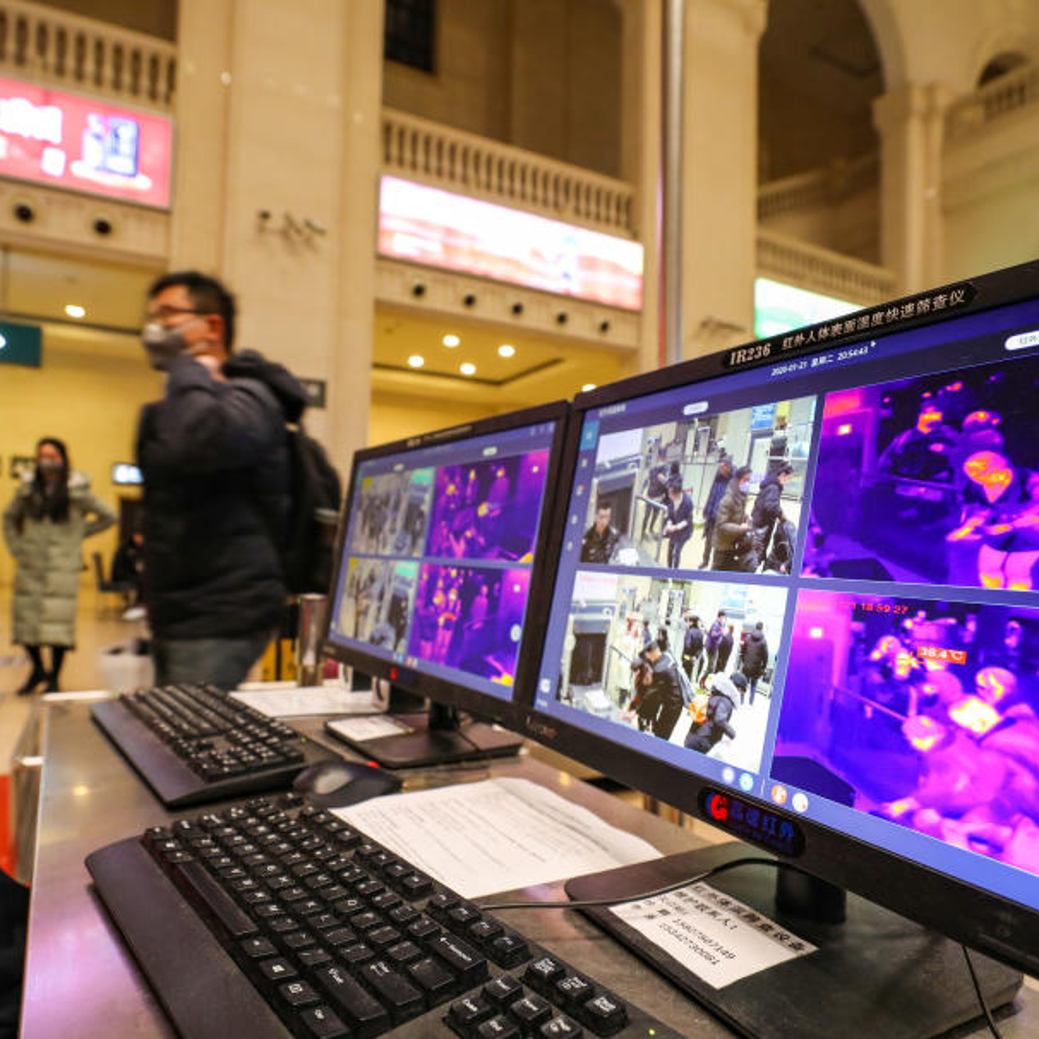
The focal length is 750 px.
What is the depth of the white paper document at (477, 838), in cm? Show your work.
Edges: (332, 811), (662, 854)
Actual span ≈ 33.7 cm
Span in the image = √((662 - 332)² + (854 - 811)²) = 333 px
Distance from the camera = focal length × actual span / span in the image = 750 × 33.7 / 333 = 75.9 cm
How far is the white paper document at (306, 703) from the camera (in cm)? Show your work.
Edges: (230, 697), (375, 697)
Actual span ≈ 26.8 cm
Span in the image = 375 - 230 = 145 px
Distance from the camera = focal length × actual span / span in the image = 750 × 26.8 / 145 = 138.6 cm
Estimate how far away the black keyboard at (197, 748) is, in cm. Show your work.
Edges: (91, 707), (333, 752)
Actual span ≈ 32.4 cm
Span in the image = √((333 - 91)² + (752 - 707)²) = 246 px
Distance from the camera = focal length × actual span / span in the image = 750 × 32.4 / 246 = 98.8 cm
